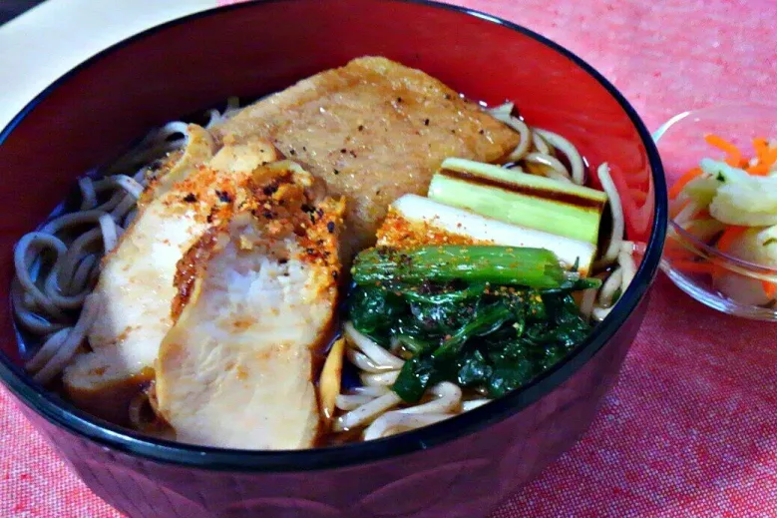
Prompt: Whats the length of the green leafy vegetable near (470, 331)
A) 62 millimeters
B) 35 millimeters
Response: A)

